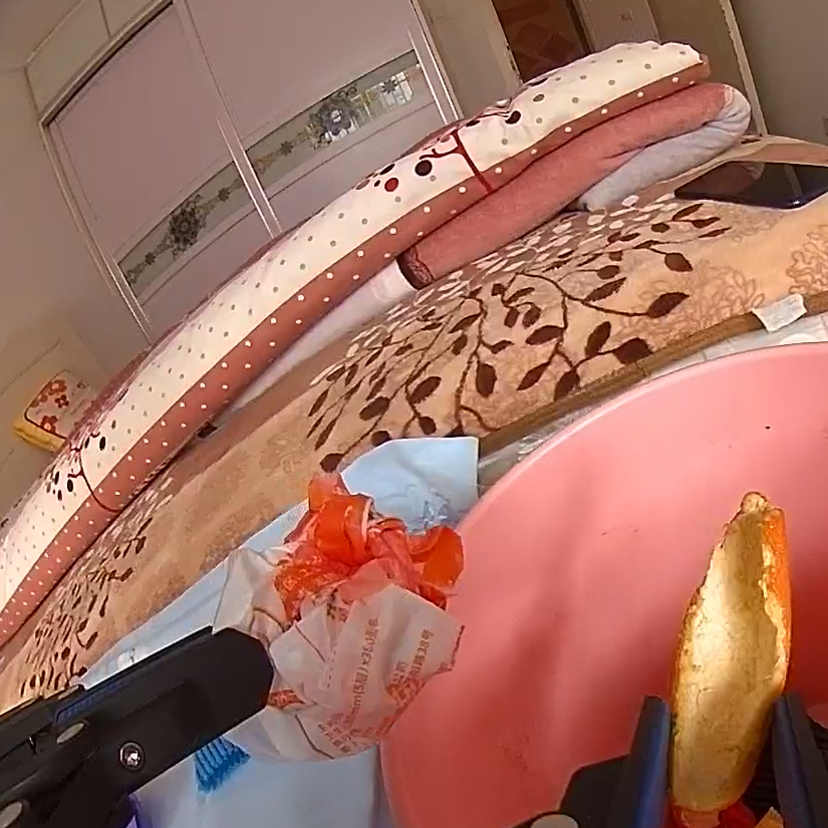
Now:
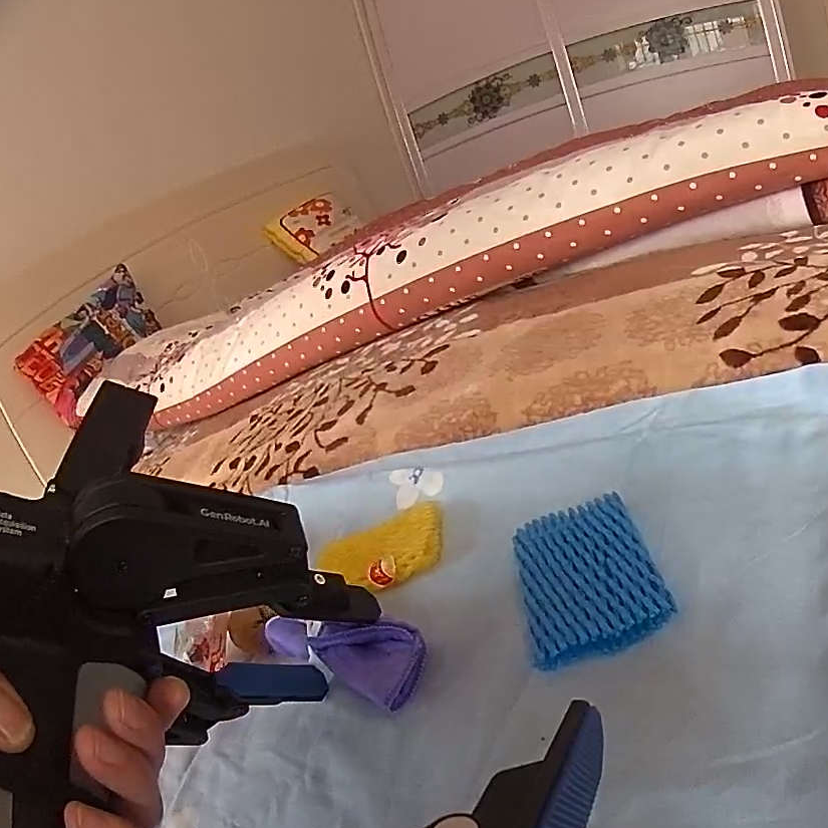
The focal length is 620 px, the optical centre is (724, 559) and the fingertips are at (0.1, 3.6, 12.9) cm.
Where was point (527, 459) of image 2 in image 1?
[196, 613]
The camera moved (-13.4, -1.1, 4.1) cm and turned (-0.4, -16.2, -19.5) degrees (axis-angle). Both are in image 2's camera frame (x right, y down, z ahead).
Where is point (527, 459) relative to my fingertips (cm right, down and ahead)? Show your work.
In image 1: (196, 613)
Lens distortion: too large to triangulate
Estimated depth ≈ 33.5 cm
Right of the camera ≈ -11.1 cm
Down from the camera ≈ -5.7 cm
Offset = (right, down, depth) − fingertips = (-11.1, -5.7, 33.5) − (0.1, 3.6, 12.9) = (-11.2, -9.3, 20.6) cm
Would the fingertips close on that exact spot? no
